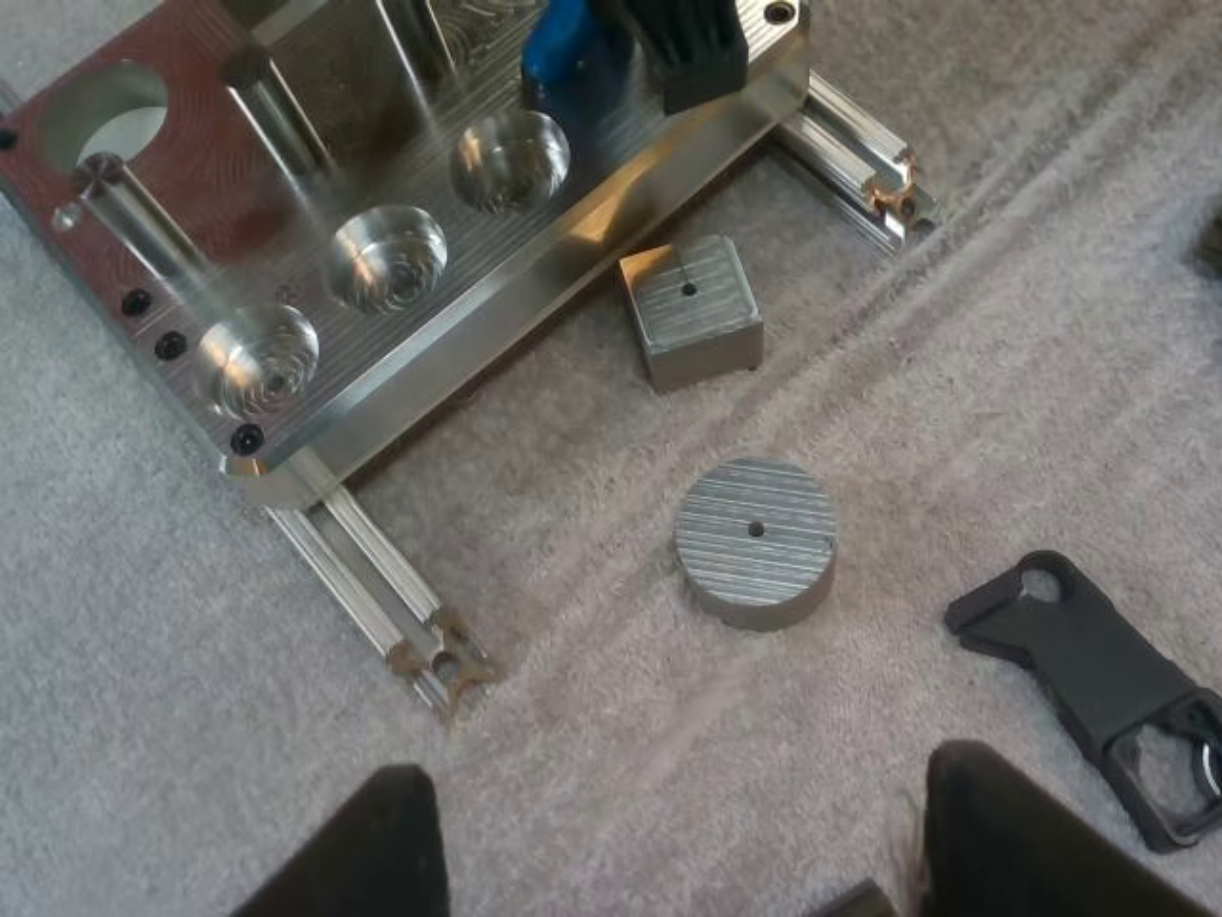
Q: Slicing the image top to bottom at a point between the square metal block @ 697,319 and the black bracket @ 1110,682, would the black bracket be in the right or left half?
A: right
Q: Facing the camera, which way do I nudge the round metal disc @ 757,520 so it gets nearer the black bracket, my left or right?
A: left
